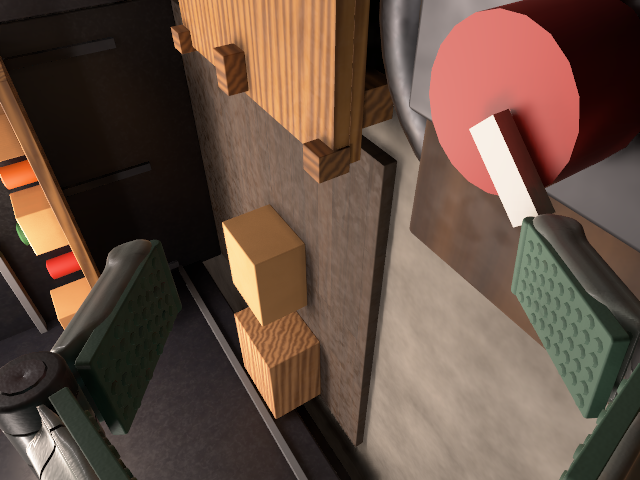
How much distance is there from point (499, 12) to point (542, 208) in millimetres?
51

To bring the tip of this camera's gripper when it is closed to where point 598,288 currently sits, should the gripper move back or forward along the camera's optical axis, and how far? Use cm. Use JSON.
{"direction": "back", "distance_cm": 3.7}

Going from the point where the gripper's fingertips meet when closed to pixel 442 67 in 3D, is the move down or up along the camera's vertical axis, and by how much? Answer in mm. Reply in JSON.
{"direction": "up", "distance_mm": 58}

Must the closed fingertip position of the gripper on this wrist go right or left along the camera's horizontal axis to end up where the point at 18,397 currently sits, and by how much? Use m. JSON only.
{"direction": "left", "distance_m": 0.061}

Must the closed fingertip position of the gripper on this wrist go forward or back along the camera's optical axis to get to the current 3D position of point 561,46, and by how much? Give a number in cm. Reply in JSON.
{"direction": "back", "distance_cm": 2.3}

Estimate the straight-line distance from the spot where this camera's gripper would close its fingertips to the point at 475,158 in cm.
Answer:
5.3

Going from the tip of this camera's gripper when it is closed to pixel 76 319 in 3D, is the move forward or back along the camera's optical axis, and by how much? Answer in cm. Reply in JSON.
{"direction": "back", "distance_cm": 2.8}

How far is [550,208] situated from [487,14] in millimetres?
53

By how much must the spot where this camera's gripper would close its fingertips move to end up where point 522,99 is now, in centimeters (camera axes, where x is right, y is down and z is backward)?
(4.7, -4.3, 1.0)

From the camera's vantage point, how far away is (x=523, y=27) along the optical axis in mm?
119

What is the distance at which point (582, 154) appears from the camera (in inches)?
4.86

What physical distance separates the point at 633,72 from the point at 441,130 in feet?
0.175

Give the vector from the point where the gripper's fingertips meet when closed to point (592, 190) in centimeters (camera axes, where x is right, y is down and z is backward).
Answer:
(8.1, -2.2, -1.9)

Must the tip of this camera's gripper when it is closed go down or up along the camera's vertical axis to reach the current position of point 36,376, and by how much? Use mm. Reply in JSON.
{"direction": "down", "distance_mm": 20}

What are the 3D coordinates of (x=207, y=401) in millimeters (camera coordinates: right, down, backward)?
(-768, 1103, -3323)

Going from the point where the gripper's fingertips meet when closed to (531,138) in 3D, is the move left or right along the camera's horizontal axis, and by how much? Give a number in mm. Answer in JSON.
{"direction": "right", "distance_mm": 50}

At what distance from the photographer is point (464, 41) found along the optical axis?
136mm

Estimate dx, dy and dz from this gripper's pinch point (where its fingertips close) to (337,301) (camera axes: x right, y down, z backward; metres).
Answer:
(0.082, 0.304, -2.315)

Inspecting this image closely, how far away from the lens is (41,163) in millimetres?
2507

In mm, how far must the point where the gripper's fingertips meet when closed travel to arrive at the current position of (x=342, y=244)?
2019
